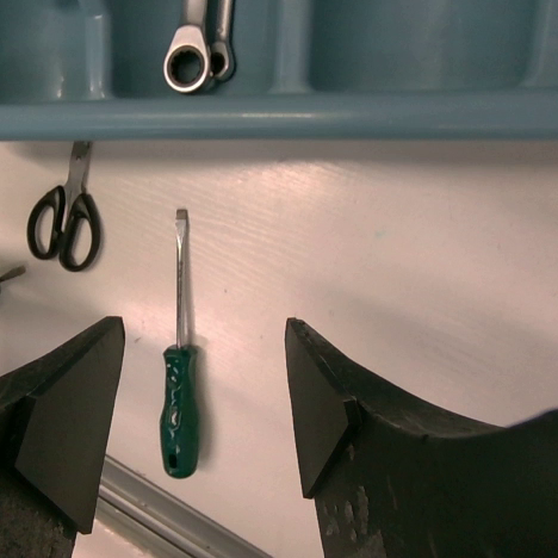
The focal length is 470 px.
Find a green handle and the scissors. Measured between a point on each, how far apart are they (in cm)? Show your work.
Green handle: at (179, 421), depth ~ 33.4 cm
Scissors: at (70, 199), depth ~ 36.0 cm
Offset across the image ~ 18.4 cm
Depth offset = 36.0 - 33.4 = 2.6 cm
Straight-line distance = sqrt(offset across the image**2 + depth offset**2) = sqrt(18.4**2 + 2.6**2) = 18.6 cm
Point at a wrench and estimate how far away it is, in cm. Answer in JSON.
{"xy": [187, 60], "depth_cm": 30.2}
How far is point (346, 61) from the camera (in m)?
0.27
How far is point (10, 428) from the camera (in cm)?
7.2
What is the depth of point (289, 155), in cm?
30.5
